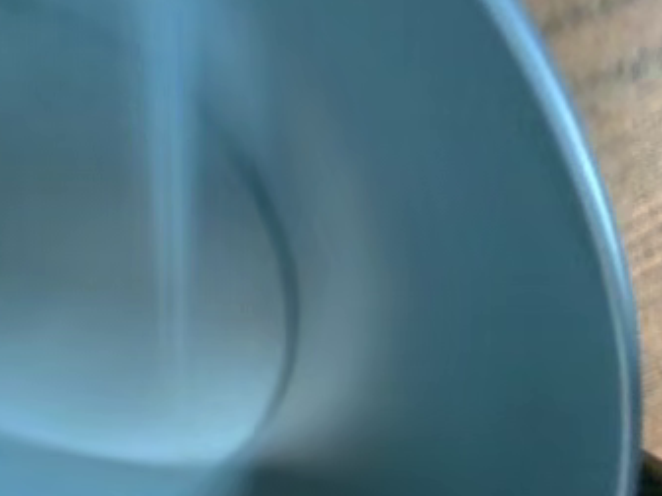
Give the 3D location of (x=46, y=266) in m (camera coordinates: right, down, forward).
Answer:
(-0.056, 0.004, 0.121)

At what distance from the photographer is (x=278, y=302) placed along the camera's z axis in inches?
4.73

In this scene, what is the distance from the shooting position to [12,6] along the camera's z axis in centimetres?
9.8

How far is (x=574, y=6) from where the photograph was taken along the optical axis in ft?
0.313

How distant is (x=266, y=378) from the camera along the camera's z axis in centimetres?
12.7

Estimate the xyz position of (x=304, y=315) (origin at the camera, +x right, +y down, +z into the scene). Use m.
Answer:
(-0.005, 0.013, 0.120)

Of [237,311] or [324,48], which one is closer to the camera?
[324,48]

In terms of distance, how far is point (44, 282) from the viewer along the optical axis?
12.2 centimetres

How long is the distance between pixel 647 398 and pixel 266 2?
3.80 inches

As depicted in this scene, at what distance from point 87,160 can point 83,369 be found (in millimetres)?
47

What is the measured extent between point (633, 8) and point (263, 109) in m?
0.055

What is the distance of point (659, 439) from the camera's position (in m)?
0.127

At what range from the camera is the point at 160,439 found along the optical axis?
13.6cm

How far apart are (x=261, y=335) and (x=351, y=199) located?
34 mm

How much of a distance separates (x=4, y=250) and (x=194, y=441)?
0.185 feet

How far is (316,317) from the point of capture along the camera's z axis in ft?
0.391

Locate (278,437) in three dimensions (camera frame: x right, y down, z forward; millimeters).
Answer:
(-11, 39, 130)

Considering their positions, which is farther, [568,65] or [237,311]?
[237,311]

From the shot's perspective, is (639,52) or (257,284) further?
(257,284)

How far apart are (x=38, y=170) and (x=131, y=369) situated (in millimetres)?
45

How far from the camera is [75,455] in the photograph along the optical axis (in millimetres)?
140
